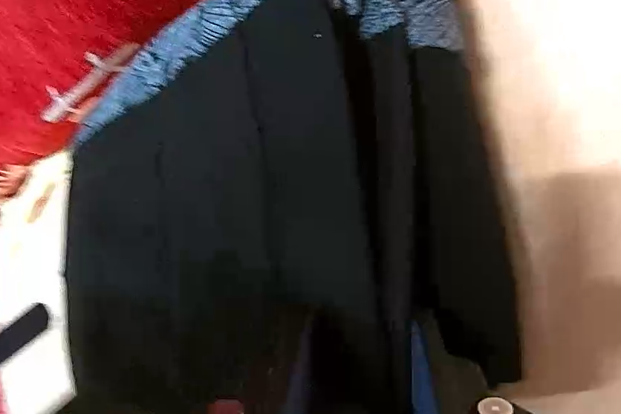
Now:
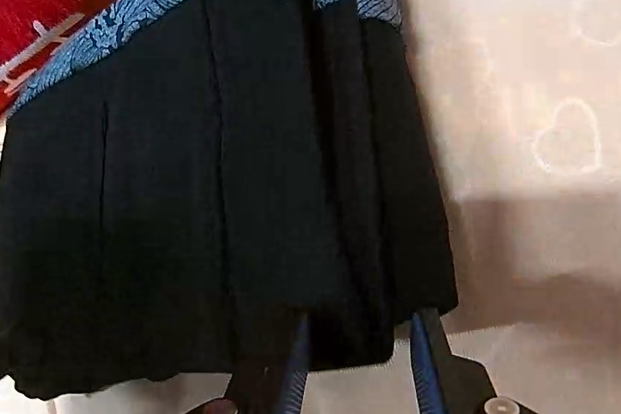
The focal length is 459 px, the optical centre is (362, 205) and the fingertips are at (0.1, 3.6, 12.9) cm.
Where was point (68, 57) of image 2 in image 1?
[120, 96]
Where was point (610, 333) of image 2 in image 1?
out of view
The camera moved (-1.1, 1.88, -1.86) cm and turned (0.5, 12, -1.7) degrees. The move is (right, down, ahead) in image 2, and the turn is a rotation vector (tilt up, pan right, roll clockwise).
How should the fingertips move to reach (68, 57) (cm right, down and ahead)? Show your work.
Match in image 1: (120, 96)
Lens distortion: too large to triangulate
Depth: about 21.8 cm
Right of the camera: about -17.2 cm
Down from the camera: about -8.6 cm
From the fingertips = (right, down, depth) - fingertips = (-17.2, -8.6, 21.8) - (0.1, 3.6, 12.9) = (-17.3, -12.2, 8.9) cm
Is that point where the fingertips would close? no
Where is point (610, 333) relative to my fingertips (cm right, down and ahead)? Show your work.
Match in image 1: out of view, so can't triangulate
Depth: about 15.4 cm
Right of the camera: about 9.6 cm
Down from the camera: about 5.0 cm
From the fingertips = (right, down, depth) - fingertips = (9.6, 5.0, 15.4) - (0.1, 3.6, 12.9) = (9.5, 1.4, 2.5) cm
Is that point where the fingertips would close? no
